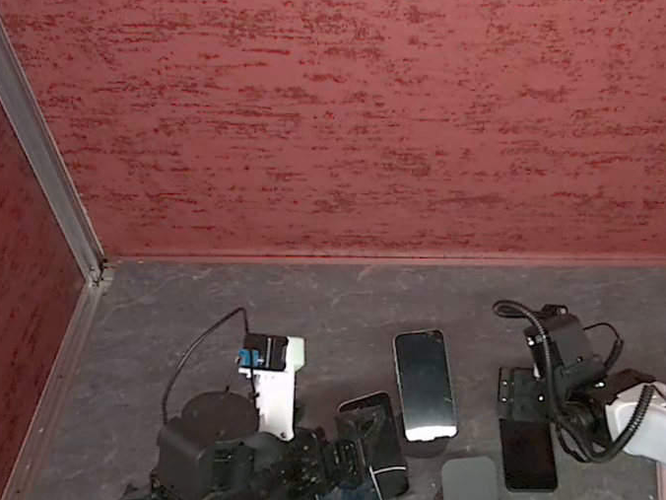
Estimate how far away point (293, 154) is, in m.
1.086
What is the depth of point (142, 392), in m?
1.062
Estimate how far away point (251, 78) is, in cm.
98.9
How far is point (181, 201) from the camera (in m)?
1.168
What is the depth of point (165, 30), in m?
0.943
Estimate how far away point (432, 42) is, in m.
0.948
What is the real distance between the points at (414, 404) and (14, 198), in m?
0.649
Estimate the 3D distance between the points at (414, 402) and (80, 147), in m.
0.645
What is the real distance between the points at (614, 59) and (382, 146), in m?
0.348
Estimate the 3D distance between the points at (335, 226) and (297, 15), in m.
0.367
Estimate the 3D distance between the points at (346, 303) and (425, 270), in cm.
15.3
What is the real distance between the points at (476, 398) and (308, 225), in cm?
41.4
